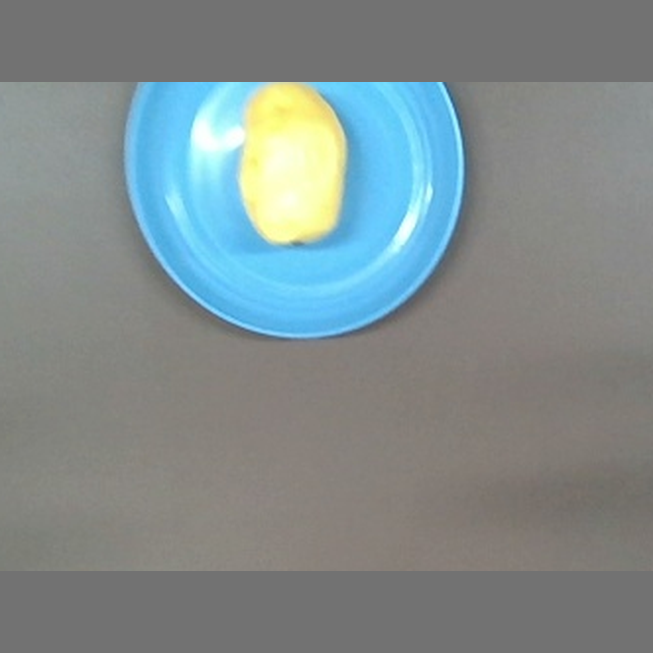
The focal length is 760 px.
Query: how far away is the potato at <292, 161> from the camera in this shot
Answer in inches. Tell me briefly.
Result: Looks like 16.5 inches.
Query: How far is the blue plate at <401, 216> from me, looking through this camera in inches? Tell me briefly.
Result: About 18.6 inches from the camera.
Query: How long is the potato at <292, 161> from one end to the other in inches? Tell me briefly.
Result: I'd say 3.5 inches.
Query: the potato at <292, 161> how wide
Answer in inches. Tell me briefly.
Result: Somewhere near 2.4 inches.
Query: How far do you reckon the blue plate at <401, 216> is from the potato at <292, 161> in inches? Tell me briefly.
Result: About 3.3 inches apart.
